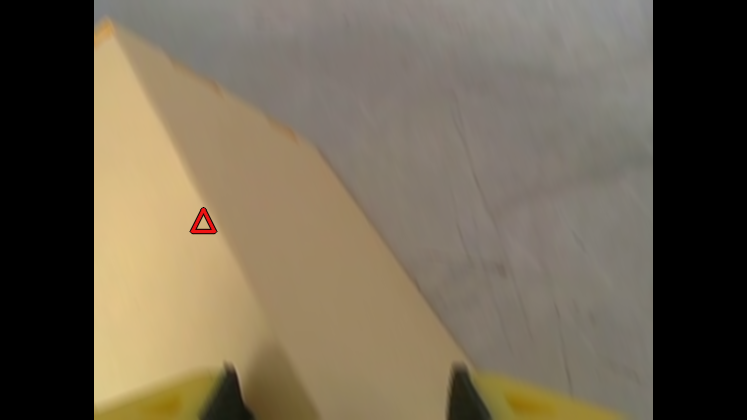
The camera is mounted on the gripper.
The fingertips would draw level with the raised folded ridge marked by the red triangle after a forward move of 2.4 cm.
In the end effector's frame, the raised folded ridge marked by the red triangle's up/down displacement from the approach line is 1.8 cm up.
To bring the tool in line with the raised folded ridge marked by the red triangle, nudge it left.
